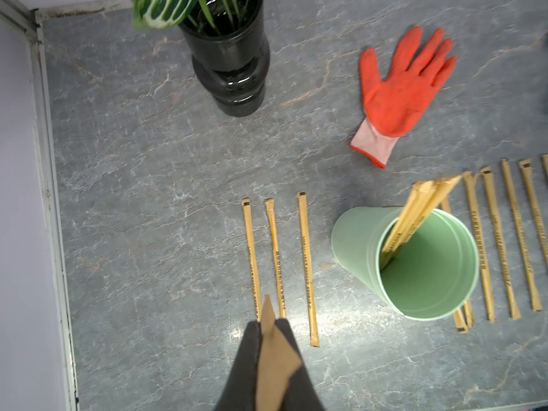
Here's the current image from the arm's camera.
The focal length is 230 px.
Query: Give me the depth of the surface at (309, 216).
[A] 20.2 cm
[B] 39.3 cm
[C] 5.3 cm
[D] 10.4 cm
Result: B
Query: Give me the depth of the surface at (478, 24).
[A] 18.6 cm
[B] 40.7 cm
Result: B
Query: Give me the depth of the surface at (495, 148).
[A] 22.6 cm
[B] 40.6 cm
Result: B
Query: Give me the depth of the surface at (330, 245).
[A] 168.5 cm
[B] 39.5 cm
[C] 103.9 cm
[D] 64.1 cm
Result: B
